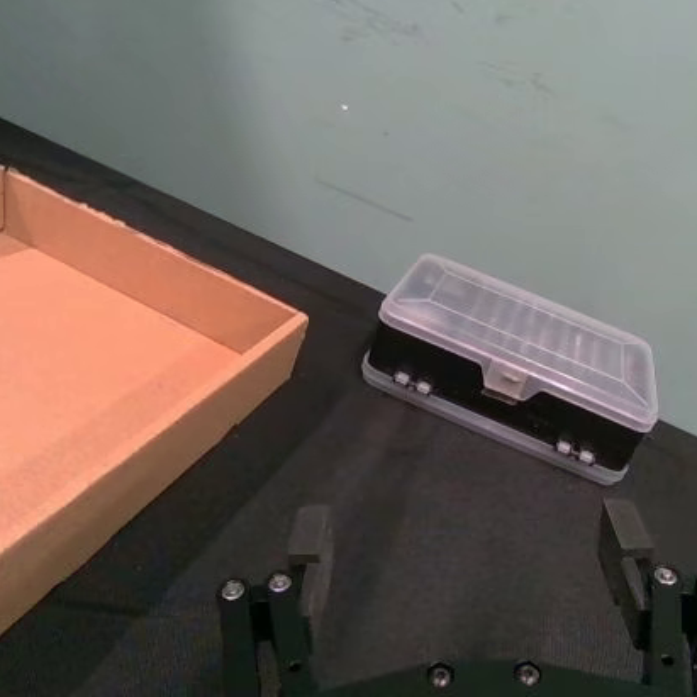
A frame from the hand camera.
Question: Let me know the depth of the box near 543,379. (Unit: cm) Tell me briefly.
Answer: The z-distance from the camera to the box near 543,379 is 34.7 centimeters.

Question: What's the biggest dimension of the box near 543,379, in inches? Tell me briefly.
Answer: At its longest, the box near 543,379 measures roughly 6.0 inches.

